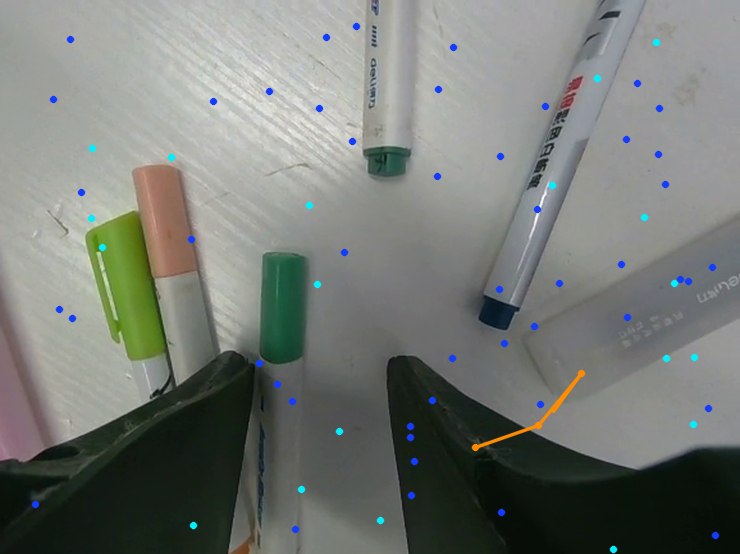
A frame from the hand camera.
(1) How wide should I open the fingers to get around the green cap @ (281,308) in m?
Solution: ~0.013 meters.
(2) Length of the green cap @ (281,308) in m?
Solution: ~0.031 meters.
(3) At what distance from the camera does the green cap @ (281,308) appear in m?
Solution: ~0.140 meters.
